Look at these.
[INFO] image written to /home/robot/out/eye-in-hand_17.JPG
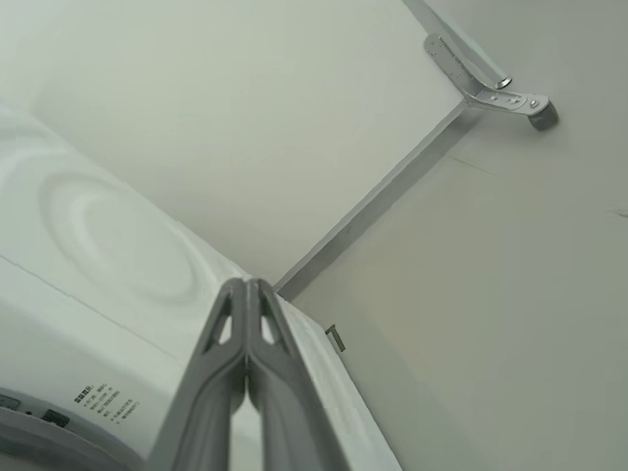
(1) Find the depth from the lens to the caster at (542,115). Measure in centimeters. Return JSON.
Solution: {"answer_cm": 78.1}
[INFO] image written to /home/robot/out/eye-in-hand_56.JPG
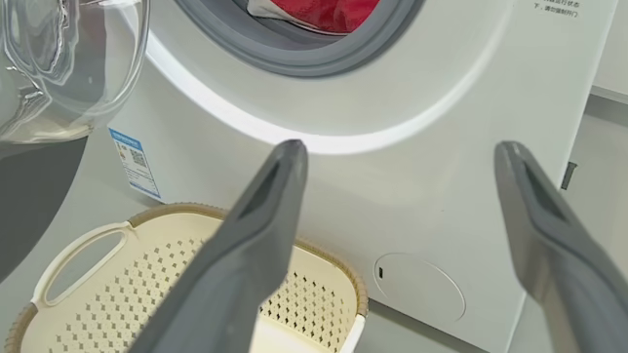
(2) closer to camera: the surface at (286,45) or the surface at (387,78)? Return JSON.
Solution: {"answer": "surface at (387,78)"}
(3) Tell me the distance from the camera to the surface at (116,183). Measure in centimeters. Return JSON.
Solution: {"answer_cm": 78.8}
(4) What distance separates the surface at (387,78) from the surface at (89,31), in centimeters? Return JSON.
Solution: {"answer_cm": 21.9}
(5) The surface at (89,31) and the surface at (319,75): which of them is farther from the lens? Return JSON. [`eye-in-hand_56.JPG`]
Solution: {"answer": "surface at (319,75)"}
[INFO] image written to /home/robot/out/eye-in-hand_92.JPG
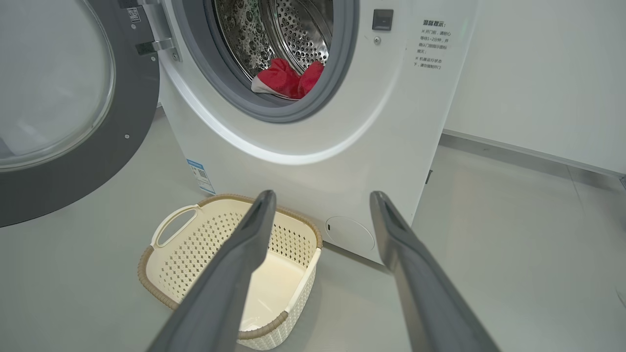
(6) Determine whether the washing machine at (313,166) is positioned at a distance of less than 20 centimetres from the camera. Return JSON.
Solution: {"answer": false}
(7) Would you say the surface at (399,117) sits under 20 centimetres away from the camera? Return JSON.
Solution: {"answer": false}
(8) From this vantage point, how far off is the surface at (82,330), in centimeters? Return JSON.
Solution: {"answer_cm": 42.1}
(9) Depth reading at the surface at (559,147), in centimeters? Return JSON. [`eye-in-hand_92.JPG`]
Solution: {"answer_cm": 67.9}
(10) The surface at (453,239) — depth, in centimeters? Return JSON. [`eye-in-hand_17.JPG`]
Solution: {"answer_cm": 79.0}
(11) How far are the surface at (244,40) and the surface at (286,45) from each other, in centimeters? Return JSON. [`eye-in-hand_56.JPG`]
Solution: {"answer_cm": 4.1}
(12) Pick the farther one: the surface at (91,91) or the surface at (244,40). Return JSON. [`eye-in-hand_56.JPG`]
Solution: {"answer": "surface at (244,40)"}
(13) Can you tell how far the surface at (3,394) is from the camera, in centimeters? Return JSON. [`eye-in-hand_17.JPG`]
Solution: {"answer_cm": 26.0}
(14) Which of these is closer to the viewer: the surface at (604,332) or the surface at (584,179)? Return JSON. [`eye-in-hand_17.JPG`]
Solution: {"answer": "surface at (604,332)"}
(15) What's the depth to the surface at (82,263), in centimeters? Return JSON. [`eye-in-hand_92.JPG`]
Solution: {"answer_cm": 53.2}
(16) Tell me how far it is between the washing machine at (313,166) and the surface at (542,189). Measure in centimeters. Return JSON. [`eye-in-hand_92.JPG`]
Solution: {"answer_cm": 73.7}
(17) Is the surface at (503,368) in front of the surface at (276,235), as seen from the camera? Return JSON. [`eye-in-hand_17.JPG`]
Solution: {"answer": true}
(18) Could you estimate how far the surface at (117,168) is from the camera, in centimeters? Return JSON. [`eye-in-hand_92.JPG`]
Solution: {"answer_cm": 40.8}
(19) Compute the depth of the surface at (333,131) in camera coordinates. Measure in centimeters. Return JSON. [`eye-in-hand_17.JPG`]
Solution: {"answer_cm": 85.7}
